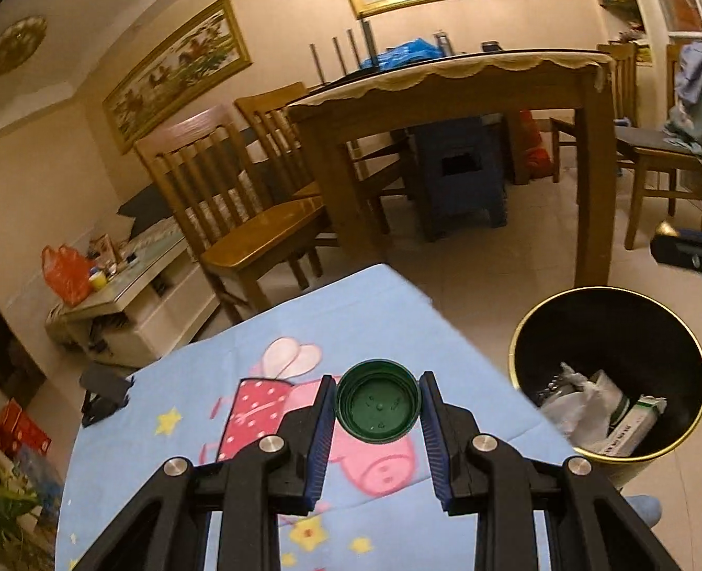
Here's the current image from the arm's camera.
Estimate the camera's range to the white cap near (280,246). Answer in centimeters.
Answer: The camera can't see the white cap from here.
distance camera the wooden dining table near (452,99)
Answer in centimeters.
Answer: 63.7 cm
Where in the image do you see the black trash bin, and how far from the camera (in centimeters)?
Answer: (608,377), 35.3 cm
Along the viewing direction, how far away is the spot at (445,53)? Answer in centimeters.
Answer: 114.3 cm
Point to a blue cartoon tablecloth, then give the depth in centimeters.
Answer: (206,361), 43.0 cm
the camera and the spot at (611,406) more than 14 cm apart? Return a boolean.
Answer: true
